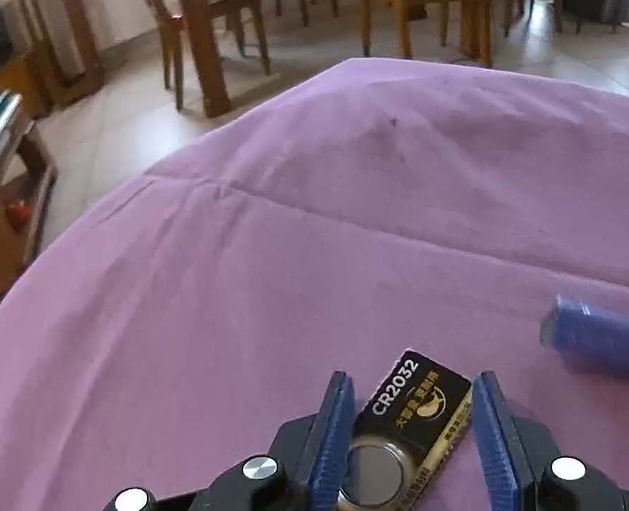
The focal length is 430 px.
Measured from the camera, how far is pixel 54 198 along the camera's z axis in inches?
63.95

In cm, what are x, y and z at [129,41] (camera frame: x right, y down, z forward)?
(-139.1, -150.3, 261.3)

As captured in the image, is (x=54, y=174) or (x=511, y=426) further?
(x=54, y=174)

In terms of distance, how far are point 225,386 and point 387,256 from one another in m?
0.07

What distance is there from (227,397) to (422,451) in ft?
0.20

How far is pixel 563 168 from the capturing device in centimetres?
16.6

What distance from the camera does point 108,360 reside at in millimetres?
140

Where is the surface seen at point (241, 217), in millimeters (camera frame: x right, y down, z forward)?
(-30, -15, 174)

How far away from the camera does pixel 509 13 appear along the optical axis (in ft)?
6.30

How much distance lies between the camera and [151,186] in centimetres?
19.8

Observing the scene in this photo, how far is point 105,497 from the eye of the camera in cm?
10.7

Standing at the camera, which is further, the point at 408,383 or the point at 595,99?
the point at 595,99

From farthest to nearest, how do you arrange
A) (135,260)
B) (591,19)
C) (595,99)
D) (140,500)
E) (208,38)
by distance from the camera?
(591,19) → (208,38) → (595,99) → (135,260) → (140,500)

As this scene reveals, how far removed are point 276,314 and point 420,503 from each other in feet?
0.24

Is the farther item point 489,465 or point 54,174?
point 54,174

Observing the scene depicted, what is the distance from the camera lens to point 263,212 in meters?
0.17

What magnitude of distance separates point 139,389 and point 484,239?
0.431 ft

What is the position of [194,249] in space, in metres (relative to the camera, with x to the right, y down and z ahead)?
(-0.048, -0.003, 0.167)

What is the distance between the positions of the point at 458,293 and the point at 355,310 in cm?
3.4

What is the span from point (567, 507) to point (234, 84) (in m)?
2.12

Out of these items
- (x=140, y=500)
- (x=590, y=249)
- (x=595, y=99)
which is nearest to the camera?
(x=140, y=500)

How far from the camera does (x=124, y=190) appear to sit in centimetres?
20.1

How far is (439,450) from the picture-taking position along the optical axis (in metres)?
0.10
